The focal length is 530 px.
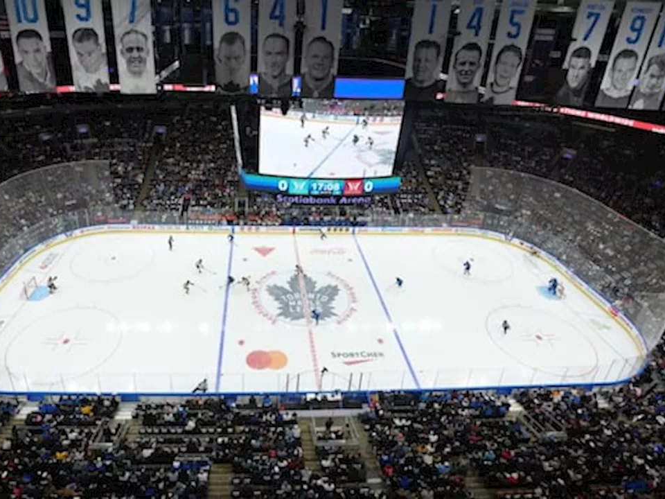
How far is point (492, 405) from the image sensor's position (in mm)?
15165

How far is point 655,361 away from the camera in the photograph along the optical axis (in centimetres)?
1840

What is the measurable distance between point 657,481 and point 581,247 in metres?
13.6

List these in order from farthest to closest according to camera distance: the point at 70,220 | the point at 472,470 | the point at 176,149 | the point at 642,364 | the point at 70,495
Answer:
the point at 176,149 > the point at 70,220 > the point at 642,364 > the point at 472,470 > the point at 70,495

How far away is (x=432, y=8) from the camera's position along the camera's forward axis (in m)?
18.8

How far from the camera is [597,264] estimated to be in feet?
75.4

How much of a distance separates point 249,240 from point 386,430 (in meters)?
14.0

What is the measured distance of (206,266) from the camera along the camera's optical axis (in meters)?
22.5

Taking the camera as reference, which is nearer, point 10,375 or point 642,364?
point 10,375

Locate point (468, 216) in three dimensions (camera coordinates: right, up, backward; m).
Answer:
(7.01, 1.71, -28.16)

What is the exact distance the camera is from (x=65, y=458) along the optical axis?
36.8 feet

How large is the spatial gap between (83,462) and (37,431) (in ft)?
8.49

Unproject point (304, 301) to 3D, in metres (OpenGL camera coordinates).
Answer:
(-1.11, -2.03, -20.46)

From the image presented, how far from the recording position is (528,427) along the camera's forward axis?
1451 centimetres

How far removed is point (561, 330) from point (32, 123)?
30.9 m

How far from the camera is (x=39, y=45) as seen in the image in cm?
1718

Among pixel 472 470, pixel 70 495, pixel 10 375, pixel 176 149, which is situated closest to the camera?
pixel 70 495

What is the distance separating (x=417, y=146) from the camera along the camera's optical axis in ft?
113

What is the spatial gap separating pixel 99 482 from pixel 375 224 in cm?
1975

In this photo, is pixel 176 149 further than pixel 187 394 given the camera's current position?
Yes

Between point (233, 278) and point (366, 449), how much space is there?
10.3 metres

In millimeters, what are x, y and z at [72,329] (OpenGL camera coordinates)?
(-8864, -2728, -17360)

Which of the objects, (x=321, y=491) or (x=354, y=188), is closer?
(x=321, y=491)
